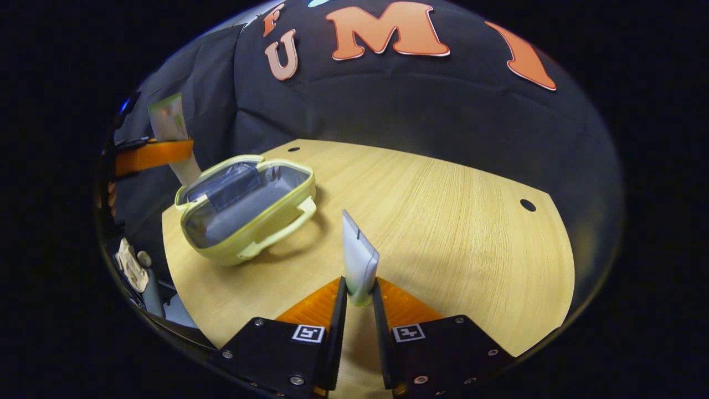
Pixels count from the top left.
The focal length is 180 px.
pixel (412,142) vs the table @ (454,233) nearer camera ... table @ (454,233)
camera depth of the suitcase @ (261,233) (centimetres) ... 23.6
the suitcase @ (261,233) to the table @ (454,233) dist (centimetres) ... 31.7
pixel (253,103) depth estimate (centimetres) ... 69.1
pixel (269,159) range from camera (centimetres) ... 63.2
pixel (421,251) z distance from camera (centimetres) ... 25.1
